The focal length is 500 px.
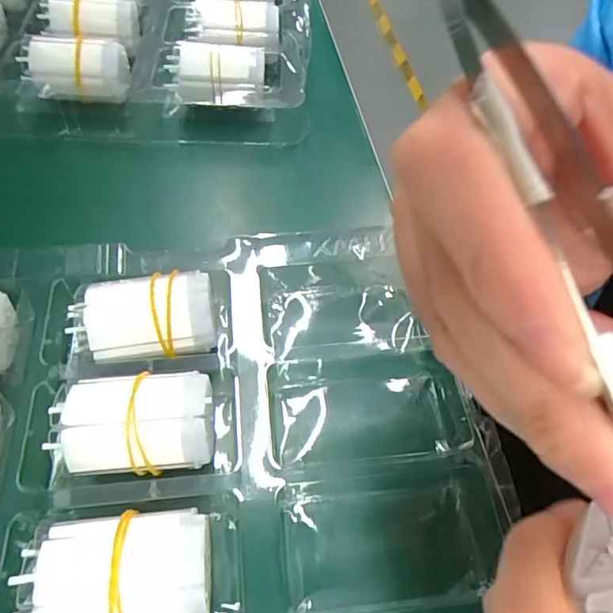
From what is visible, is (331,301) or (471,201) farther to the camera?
(331,301)

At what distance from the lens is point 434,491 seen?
0.22 m

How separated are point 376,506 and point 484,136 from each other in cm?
17.9

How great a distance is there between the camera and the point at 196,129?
0.33 metres

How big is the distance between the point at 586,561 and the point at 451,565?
12.6cm

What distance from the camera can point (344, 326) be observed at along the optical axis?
26.7cm

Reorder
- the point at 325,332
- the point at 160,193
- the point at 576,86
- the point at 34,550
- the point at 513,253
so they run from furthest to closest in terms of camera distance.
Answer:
1. the point at 160,193
2. the point at 325,332
3. the point at 34,550
4. the point at 576,86
5. the point at 513,253

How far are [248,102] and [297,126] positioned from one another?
3.7cm

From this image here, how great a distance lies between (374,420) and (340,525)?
5.1 centimetres

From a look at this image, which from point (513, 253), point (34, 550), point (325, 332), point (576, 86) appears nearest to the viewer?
point (513, 253)

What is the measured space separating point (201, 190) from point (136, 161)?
4.8 cm

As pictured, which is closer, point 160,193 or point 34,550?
point 34,550

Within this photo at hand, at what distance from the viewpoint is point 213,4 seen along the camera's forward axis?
0.35 meters

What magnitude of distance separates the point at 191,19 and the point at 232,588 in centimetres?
36.5

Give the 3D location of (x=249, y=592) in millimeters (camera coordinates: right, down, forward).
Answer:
(-23, 113, 201)

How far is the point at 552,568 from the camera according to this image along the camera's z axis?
0.10 metres

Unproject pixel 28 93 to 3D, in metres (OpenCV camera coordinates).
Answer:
(-0.177, -0.135, 0.313)

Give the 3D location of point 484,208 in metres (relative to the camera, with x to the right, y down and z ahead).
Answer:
(0.028, -0.016, 0.080)

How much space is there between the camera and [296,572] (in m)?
0.21

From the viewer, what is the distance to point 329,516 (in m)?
0.22

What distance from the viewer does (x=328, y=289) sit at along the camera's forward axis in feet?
0.90

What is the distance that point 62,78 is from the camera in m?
0.31

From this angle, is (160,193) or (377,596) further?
(160,193)
